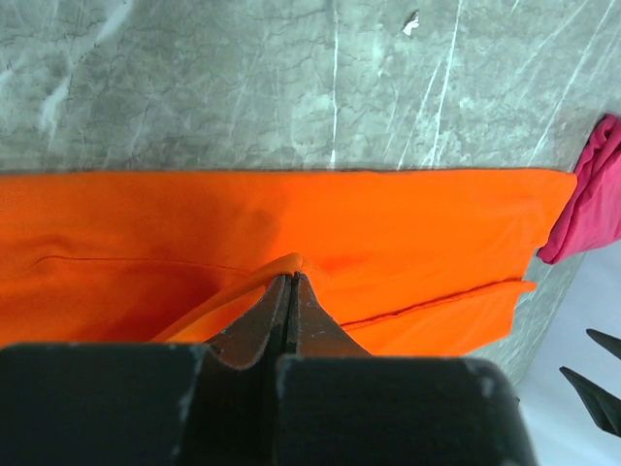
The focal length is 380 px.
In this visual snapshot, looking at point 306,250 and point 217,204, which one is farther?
point 306,250

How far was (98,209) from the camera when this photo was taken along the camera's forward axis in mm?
153

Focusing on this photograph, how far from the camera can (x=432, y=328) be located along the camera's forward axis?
1.308 ft

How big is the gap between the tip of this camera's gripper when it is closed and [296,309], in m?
0.046

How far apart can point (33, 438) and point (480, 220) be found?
1.231 feet

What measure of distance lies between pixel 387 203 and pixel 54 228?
0.640 feet

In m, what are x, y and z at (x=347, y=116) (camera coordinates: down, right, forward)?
(-0.069, 0.023, 0.222)

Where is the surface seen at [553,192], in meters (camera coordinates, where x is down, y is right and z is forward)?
(-0.048, 0.277, 0.426)

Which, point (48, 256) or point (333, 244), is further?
point (333, 244)

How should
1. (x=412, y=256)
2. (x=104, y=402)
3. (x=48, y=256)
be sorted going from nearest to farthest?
(x=104, y=402)
(x=48, y=256)
(x=412, y=256)

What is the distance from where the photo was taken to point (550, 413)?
787mm

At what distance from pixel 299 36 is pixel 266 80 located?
2.7cm

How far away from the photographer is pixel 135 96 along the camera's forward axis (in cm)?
15.2

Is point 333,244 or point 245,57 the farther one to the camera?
point 333,244

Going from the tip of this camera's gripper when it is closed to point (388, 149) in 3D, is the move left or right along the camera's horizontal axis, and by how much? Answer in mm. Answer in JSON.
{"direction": "right", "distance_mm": 59}

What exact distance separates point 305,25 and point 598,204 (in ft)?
1.599

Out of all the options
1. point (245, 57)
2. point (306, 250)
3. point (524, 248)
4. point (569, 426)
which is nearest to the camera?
point (245, 57)

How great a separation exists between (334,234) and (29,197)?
0.527ft

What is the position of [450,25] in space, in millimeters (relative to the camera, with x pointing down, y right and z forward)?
(-134, 91, 241)

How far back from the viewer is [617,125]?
0.436 metres

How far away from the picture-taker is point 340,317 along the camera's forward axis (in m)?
0.294

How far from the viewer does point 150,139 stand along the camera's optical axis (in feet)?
0.533

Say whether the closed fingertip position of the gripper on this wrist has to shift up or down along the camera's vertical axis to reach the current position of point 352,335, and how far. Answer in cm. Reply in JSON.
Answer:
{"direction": "down", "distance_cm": 6.3}

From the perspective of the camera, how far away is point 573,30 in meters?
0.333

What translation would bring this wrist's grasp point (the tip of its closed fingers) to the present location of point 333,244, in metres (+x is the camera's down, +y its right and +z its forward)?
(-0.012, 0.022, 0.098)

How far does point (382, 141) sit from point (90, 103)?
16.8cm

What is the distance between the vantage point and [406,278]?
32.4 cm
